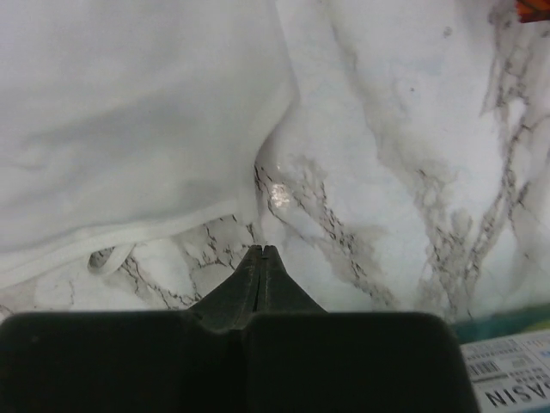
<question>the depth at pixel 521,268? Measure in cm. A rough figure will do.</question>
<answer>22 cm.</answer>
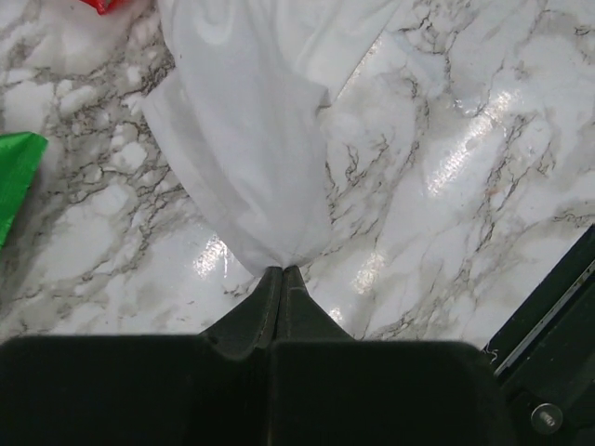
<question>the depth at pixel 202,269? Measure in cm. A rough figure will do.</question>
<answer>33 cm.</answer>
